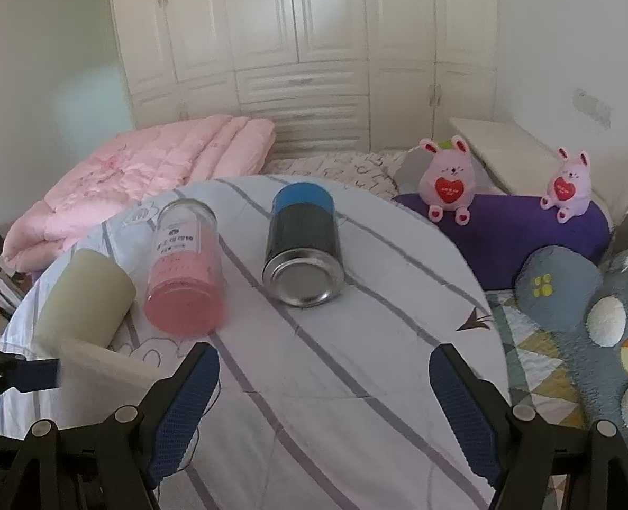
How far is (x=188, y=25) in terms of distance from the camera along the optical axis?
149.6cm

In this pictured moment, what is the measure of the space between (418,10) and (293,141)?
1116 millimetres

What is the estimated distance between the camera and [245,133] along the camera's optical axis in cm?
136.1

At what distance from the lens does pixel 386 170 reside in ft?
4.496

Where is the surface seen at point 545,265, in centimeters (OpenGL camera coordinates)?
(46.8, -1.9, -54.2)

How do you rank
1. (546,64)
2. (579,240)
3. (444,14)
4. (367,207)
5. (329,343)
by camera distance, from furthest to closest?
(444,14) → (546,64) → (579,240) → (367,207) → (329,343)

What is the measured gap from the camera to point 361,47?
5.108ft

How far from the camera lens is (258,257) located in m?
0.329

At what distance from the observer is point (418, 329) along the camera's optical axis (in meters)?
0.239

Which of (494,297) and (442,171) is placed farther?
(494,297)

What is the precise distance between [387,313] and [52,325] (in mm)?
277

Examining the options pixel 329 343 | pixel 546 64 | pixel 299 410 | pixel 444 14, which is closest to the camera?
pixel 299 410

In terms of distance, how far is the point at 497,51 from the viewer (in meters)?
1.409

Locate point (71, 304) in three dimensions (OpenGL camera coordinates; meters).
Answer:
(-0.201, -0.040, -0.214)

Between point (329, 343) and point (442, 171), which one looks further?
point (442, 171)

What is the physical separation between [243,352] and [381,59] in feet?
6.047

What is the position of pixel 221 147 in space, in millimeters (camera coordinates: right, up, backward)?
(-367, 424, -1210)

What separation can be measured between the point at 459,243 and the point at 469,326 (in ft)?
1.349

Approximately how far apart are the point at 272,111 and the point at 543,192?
154.9cm

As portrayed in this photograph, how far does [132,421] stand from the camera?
6.8cm

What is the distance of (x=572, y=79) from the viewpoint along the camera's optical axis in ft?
2.748

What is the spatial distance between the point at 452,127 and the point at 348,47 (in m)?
0.745

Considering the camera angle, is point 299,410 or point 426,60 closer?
point 299,410
